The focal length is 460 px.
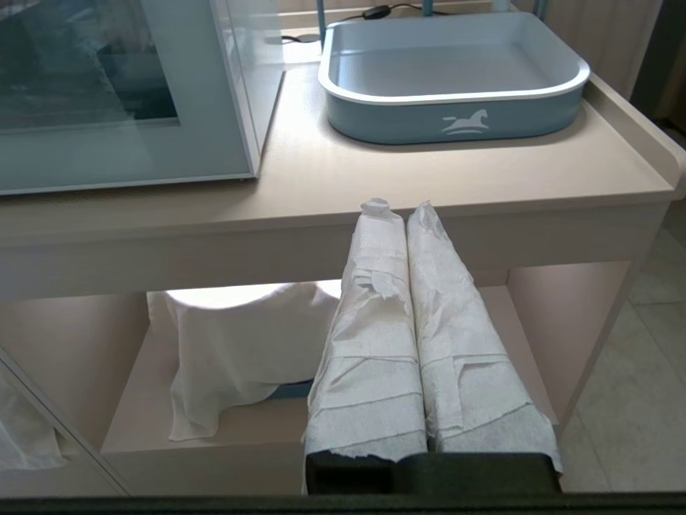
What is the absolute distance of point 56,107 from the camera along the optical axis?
46.4cm

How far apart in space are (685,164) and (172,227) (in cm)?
53.0

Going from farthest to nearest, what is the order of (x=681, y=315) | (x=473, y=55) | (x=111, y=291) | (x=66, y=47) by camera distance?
(x=681, y=315) → (x=473, y=55) → (x=111, y=291) → (x=66, y=47)

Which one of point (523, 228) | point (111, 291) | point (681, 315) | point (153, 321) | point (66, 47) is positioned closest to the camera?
point (66, 47)

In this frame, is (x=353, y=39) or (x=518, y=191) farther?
(x=353, y=39)

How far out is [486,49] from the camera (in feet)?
2.592

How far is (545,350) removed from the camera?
2.755ft

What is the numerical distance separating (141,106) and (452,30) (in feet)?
1.831

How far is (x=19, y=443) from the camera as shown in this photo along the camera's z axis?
2.713 feet

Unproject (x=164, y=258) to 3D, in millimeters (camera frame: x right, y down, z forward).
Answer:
(-196, 1, 519)

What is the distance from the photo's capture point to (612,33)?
3.322 ft

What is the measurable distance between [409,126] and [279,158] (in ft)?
0.530

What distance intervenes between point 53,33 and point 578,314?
2.409 feet

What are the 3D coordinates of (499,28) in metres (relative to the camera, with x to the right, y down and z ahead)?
(0.270, -0.396, 0.788)

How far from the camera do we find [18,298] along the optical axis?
1.865 ft

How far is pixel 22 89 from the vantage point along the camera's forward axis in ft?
1.484

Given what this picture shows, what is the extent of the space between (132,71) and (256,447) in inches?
25.48

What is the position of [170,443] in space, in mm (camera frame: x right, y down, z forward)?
(-310, 335, 842)

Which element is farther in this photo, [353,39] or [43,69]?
[353,39]

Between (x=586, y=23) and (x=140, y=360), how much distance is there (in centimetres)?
120.5

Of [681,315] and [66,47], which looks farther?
[681,315]

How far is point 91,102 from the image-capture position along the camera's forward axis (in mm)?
461

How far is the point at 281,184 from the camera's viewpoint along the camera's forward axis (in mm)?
522
